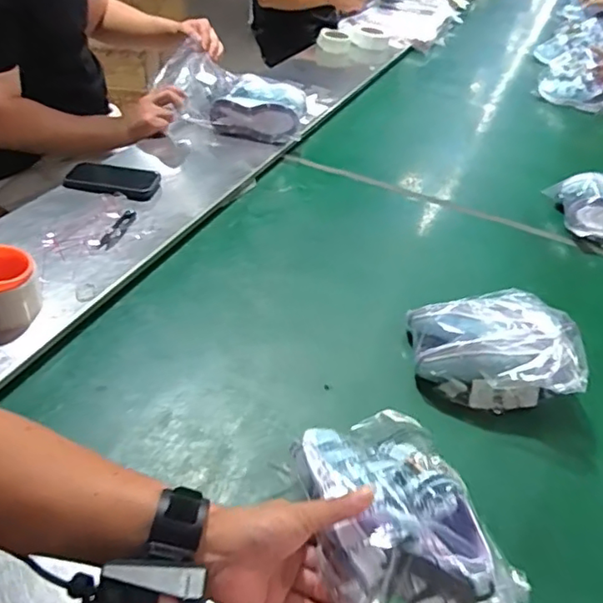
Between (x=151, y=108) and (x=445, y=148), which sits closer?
(x=151, y=108)

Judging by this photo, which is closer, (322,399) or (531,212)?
(322,399)

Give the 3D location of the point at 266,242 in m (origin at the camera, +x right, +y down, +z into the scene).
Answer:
(-0.059, -0.099, 0.968)

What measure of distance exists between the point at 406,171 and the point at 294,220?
50.6 cm

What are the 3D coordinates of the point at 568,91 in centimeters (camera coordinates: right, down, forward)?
(76.4, -60.2, 165.2)

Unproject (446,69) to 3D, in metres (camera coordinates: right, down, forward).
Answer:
(0.444, -0.709, 1.763)

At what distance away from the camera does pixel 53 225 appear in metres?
0.880

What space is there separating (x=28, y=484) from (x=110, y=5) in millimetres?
1342

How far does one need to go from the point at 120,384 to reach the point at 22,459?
30.9cm

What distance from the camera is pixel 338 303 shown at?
33.64 inches

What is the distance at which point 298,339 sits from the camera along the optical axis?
78.7cm

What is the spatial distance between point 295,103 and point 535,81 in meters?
0.944

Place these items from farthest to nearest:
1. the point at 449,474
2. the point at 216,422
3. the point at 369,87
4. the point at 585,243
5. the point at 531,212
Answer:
the point at 369,87
the point at 531,212
the point at 585,243
the point at 216,422
the point at 449,474

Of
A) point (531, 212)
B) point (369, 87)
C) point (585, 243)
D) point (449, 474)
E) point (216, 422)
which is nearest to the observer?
point (449, 474)

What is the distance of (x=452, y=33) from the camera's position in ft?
7.037

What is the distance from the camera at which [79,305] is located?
756 mm

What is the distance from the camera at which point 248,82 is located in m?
1.279

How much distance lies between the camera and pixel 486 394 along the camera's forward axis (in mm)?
702

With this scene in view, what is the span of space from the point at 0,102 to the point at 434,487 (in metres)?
0.964

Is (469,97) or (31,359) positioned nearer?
(31,359)

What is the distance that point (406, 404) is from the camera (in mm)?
727

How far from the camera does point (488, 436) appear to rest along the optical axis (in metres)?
0.697

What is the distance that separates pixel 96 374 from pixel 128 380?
0.130ft
